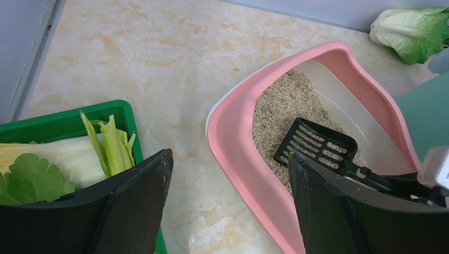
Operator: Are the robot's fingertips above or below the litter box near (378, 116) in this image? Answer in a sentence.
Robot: In the image, the robot's fingertips are below the litter box near (378, 116).
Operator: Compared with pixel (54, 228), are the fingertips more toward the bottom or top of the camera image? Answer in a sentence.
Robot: The fingertips are closer to the top edge than pixel (54, 228).
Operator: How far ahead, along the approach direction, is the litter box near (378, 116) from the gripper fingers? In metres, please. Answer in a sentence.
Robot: Measured along the approach axis, the fingertips are short of the litter box near (378, 116) by 0.187 m.
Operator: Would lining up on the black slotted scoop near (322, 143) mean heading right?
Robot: Yes
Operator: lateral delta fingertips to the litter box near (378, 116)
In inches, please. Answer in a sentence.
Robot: The sideways correction needed to align the end effector with the litter box near (378, 116) is 10.3 in right.
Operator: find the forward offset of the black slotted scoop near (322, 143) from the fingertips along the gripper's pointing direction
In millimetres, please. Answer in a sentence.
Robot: The forward distance from the fingertips along the tool axis to the black slotted scoop near (322, 143) is 157 mm.
